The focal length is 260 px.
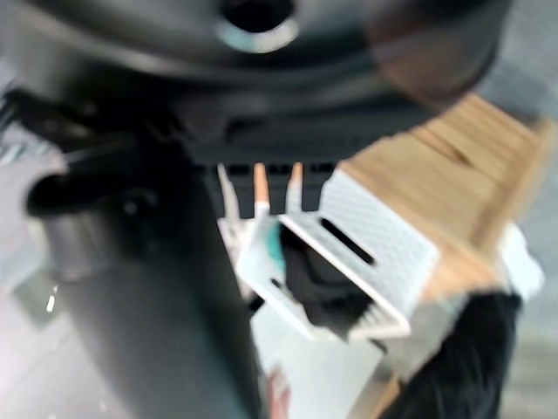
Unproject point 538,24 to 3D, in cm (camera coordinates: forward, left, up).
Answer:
(47.7, -49.3, 36.9)

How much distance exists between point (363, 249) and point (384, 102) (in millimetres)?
320

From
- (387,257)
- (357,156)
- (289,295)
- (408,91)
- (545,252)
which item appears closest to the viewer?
(408,91)

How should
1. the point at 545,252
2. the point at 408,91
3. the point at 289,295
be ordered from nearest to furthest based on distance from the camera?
the point at 408,91 → the point at 289,295 → the point at 545,252

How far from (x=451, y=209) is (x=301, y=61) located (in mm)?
430

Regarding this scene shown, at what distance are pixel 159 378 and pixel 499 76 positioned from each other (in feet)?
2.476

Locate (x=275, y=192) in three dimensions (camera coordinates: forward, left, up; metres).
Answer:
(0.168, 0.001, 0.017)

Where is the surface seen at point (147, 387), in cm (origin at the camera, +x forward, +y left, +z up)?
(7.0, 3.5, -4.5)

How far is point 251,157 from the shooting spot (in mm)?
80

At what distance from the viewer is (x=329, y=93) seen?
57mm

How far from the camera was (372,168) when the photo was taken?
423 millimetres

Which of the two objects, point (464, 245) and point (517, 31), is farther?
point (517, 31)

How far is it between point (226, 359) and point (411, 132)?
489 mm

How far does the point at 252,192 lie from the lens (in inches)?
6.48

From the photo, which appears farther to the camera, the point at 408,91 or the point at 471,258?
the point at 471,258

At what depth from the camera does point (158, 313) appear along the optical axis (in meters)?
0.067

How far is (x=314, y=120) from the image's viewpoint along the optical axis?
2.52 inches

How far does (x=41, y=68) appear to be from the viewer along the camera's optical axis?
0.046 meters

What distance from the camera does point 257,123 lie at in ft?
0.208

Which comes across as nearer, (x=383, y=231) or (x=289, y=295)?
(x=383, y=231)

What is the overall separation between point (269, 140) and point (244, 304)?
5.3cm

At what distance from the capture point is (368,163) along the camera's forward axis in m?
0.426

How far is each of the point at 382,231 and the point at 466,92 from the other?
33.2 centimetres
